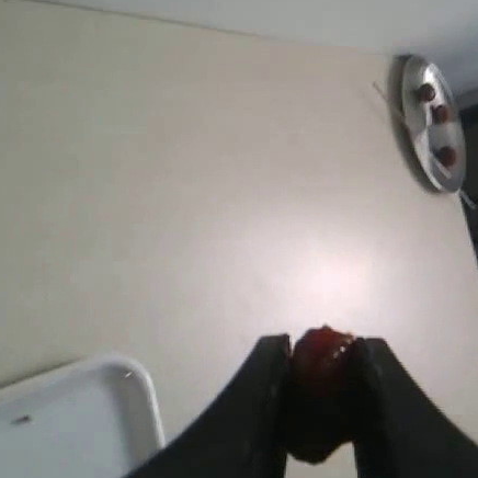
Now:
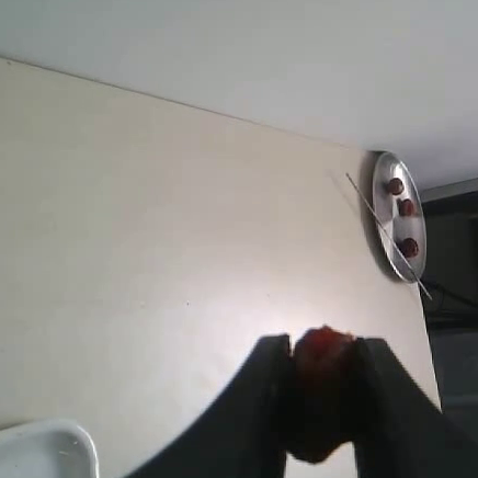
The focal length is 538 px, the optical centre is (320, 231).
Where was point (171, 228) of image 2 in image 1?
[194, 158]
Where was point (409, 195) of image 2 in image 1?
[442, 100]
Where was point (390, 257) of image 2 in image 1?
[427, 168]
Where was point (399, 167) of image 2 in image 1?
[429, 70]
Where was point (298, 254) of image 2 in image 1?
[330, 174]
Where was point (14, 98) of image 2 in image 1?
[11, 35]
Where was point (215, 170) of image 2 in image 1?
[232, 93]
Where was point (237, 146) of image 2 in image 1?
[252, 65]
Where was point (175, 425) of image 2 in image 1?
[225, 350]
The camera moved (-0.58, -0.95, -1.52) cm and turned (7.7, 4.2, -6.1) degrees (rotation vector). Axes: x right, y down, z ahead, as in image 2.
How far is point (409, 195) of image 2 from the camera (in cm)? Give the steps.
In image 1: (442, 100)
Lens distortion: small
With the camera's turn undone = (442, 100) rotated by (-7.7, -4.2, 6.1) degrees = (408, 187)
Shift in y = 187 − 195 = -8 px, too small to triangulate
Estimated depth ≈ 88.3 cm
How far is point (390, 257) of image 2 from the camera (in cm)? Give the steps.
In image 1: (427, 168)
Lens distortion: small
With the camera's turn undone = (427, 168) rotated by (-7.7, -4.2, 6.1) degrees = (388, 250)
Shift in y = 250 − 257 = -7 px, too small to triangulate
Estimated depth ≈ 77.4 cm
